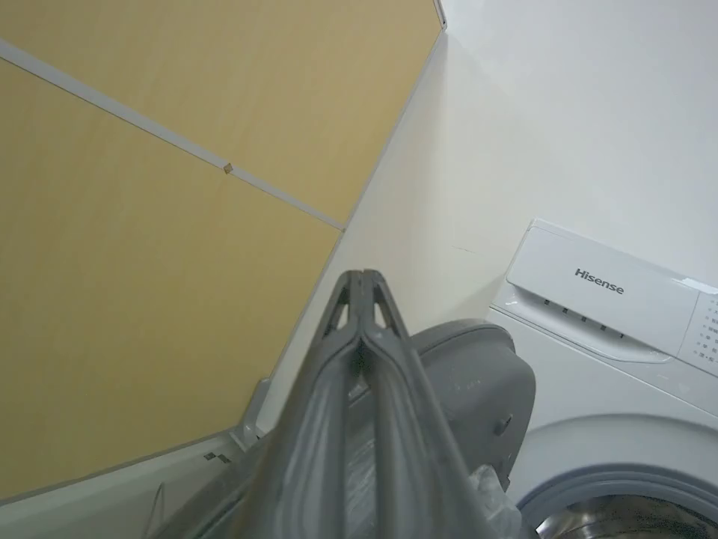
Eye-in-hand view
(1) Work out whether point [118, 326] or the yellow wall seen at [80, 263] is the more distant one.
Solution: point [118, 326]
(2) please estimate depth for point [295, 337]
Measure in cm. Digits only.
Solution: 119.4
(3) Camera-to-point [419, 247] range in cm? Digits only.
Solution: 107.1
